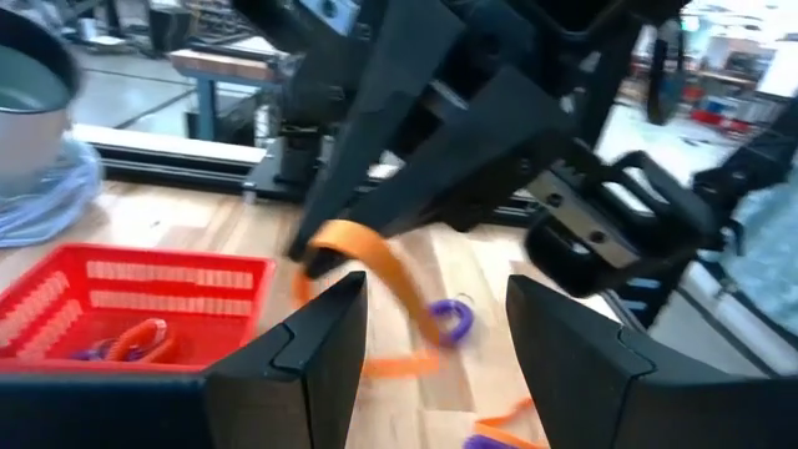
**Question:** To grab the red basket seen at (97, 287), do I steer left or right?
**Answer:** left

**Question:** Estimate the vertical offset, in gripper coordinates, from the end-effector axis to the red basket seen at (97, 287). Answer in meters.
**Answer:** 0.092 meters down

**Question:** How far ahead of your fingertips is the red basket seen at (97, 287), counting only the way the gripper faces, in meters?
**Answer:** 0.175 meters

